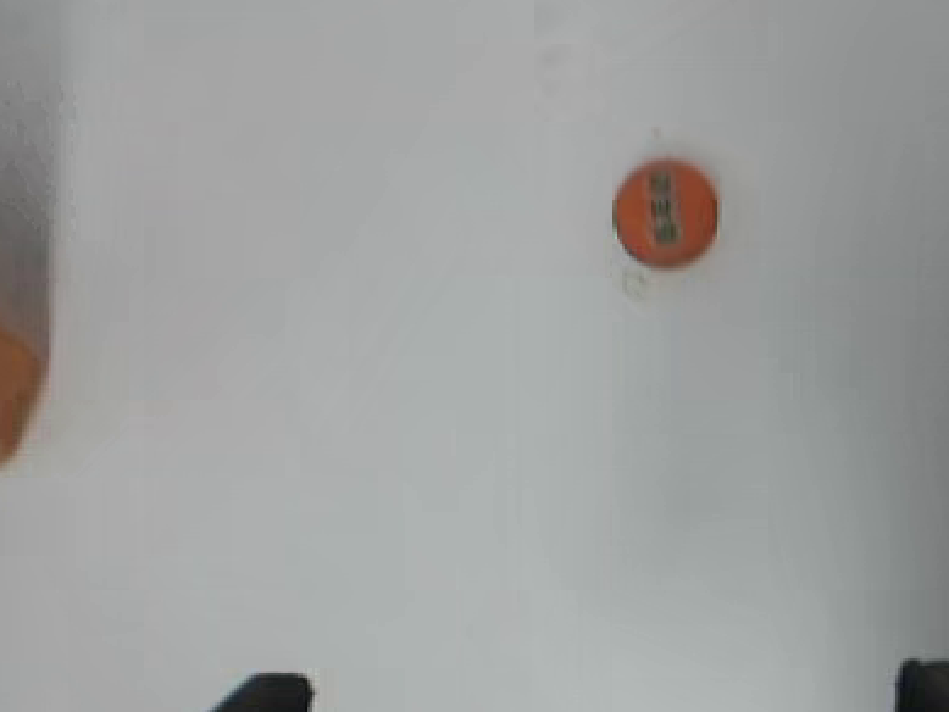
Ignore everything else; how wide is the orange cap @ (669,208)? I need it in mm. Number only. 26
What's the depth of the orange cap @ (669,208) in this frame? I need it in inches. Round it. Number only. 12
